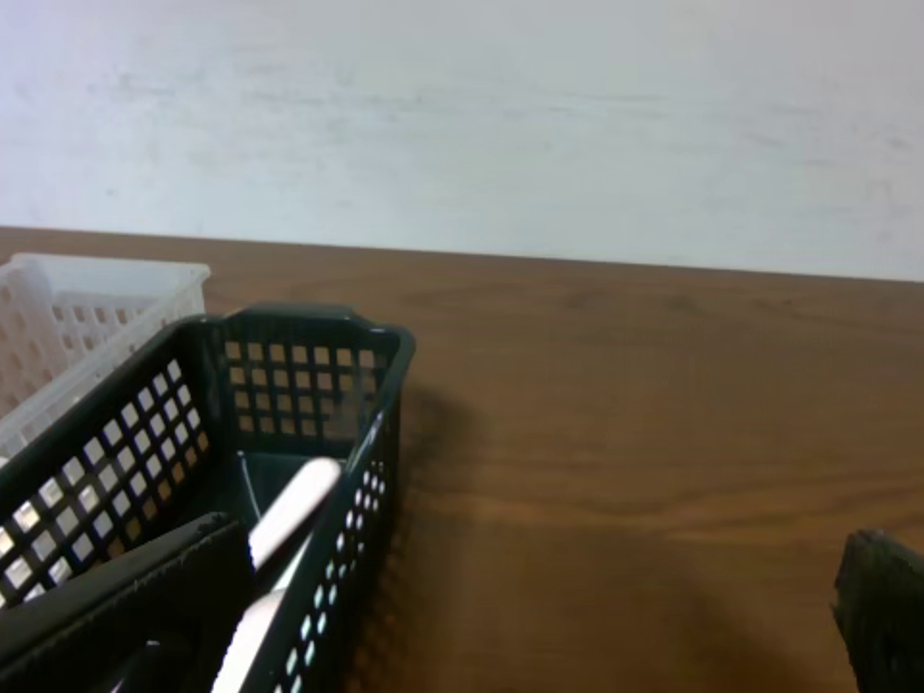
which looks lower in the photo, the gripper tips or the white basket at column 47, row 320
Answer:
the gripper tips
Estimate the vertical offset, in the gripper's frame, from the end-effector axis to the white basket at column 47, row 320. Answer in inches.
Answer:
down by 2.8 in
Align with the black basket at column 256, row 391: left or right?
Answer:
left
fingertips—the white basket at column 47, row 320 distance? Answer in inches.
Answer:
16.1 in
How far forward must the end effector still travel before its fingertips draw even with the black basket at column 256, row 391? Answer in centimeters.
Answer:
22.5 cm
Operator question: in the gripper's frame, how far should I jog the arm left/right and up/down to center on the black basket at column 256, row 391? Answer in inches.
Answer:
left by 6.1 in, down by 3.7 in
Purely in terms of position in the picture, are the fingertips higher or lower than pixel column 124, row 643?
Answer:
higher
